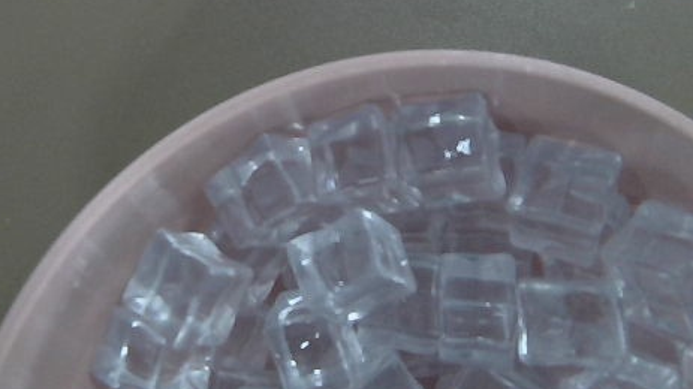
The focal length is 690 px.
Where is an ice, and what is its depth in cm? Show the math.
Location: (572, 325)
Edge pixels: (520, 323), (621, 323)
Size in pixels = 621 - 520 = 101 px
Real size ~ 2.4 cm
Distance from the camera = focal length * real size / size in pixels = 690 * 2.4 / 101 = 16.4 cm
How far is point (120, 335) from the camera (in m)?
0.180
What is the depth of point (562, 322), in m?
0.176
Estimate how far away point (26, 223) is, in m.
0.235
